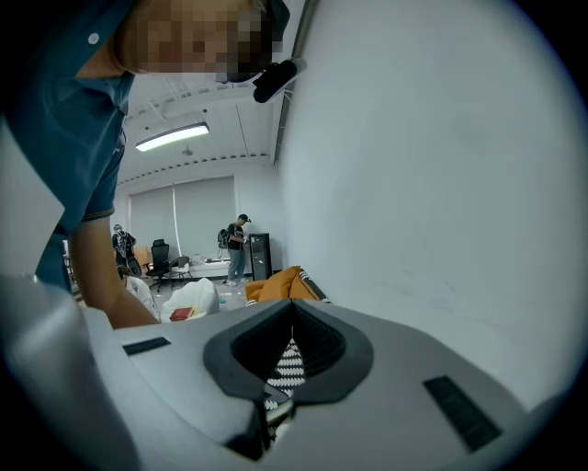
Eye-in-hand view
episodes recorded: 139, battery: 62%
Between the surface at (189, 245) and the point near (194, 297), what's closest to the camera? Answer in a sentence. The point near (194, 297) is in front.
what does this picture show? it's a fisheye view over a grey gripper in a white-walled room, with one person leaning in close and another standing in the background.
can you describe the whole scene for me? a gripper points into a bright room with a plain pale wall along the right side. someone in a blue-green shirt leans in close on the left, with their face blurred out. further back there's a person standing by a dark cabinet, an office chair and some large window coverings.
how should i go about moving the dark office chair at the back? hold it by the backrest and push it slowly, keeping clear of anything on the floor.
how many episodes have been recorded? 139 episodes
